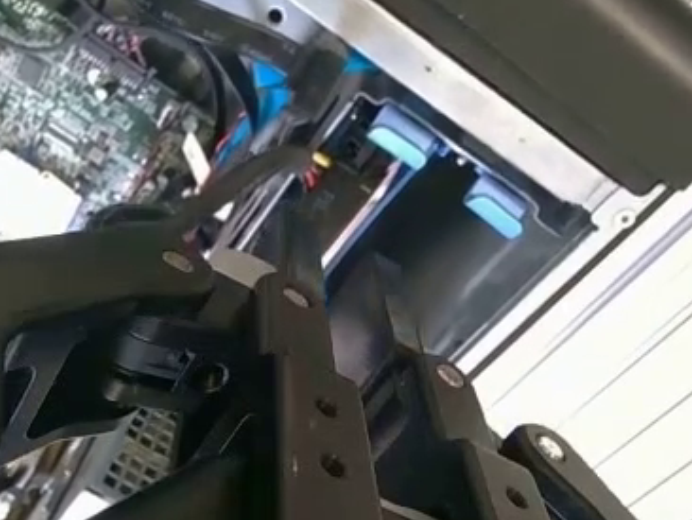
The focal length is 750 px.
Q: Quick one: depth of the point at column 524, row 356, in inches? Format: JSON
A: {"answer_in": 16.1}
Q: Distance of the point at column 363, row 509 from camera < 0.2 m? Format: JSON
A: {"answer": true}
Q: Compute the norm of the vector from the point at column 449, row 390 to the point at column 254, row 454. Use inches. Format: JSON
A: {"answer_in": 1.8}
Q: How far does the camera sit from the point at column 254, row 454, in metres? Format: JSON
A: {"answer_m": 0.089}
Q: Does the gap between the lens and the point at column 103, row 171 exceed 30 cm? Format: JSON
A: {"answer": true}
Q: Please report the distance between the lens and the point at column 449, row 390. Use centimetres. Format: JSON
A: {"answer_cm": 12.5}
